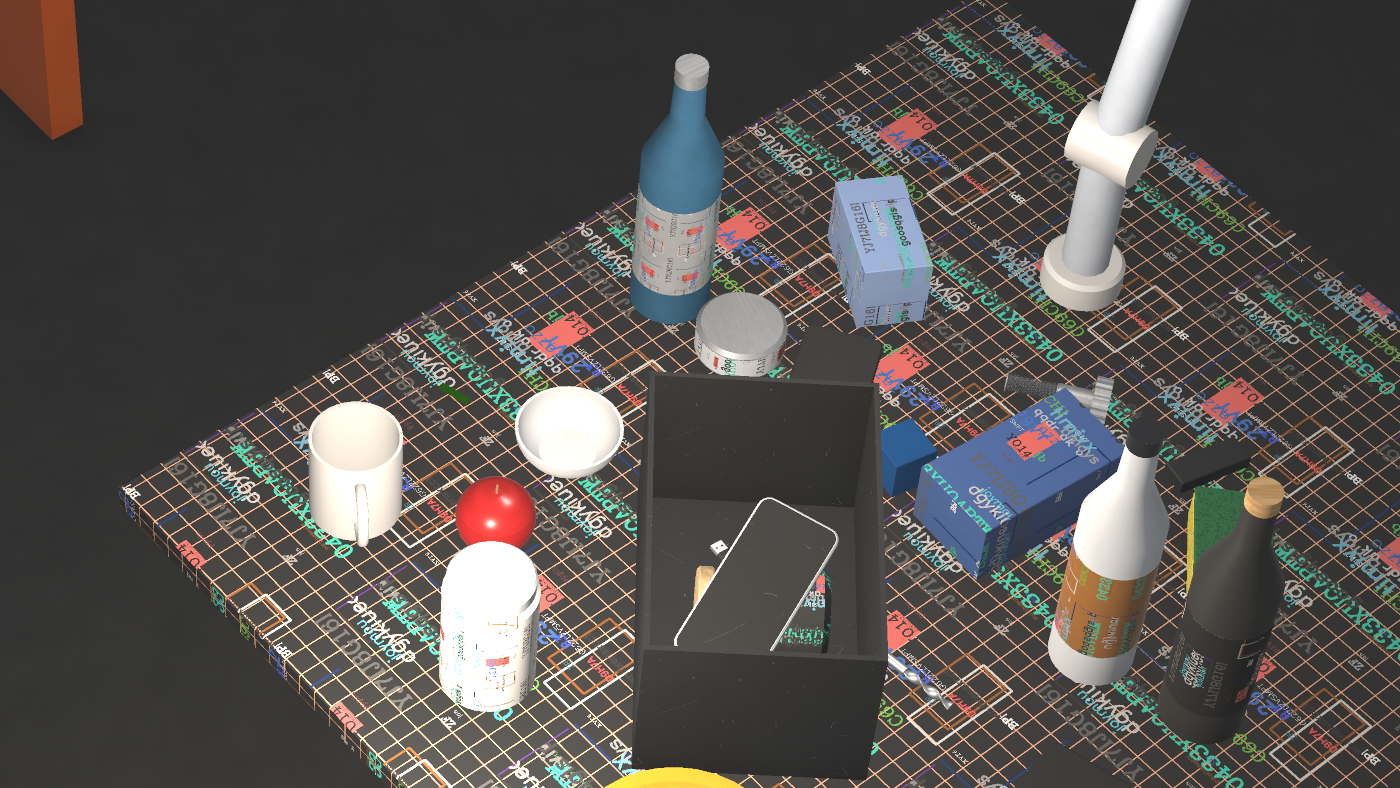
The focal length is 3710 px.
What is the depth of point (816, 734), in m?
3.11
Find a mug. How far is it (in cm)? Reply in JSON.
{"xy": [355, 471], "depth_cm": 321.5}
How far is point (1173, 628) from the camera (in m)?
3.29
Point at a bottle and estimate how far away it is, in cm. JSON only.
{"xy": [1112, 566], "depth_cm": 311.4}
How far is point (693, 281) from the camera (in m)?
3.44
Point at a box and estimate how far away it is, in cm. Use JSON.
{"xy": [1016, 482], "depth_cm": 329.3}
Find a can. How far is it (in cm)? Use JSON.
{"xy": [740, 334], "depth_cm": 342.9}
